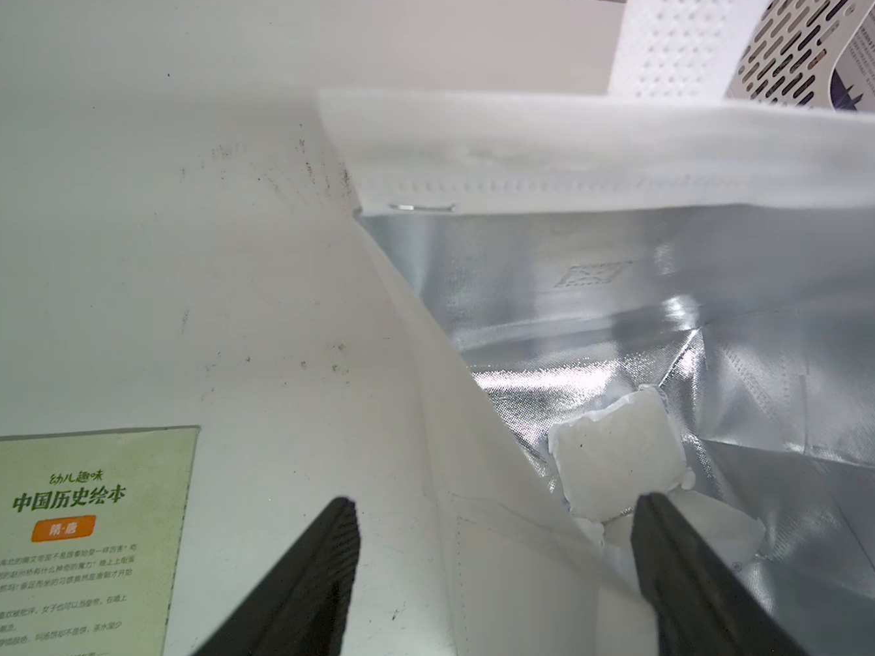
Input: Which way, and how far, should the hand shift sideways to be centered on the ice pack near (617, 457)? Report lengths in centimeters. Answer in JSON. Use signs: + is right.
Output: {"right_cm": 8.0}
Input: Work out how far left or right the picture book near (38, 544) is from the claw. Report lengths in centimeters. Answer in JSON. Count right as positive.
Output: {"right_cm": -26.2}
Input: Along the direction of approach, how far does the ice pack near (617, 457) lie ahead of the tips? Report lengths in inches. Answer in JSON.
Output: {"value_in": 5.9}
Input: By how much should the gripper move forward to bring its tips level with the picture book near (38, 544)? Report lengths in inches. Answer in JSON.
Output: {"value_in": 3.7}
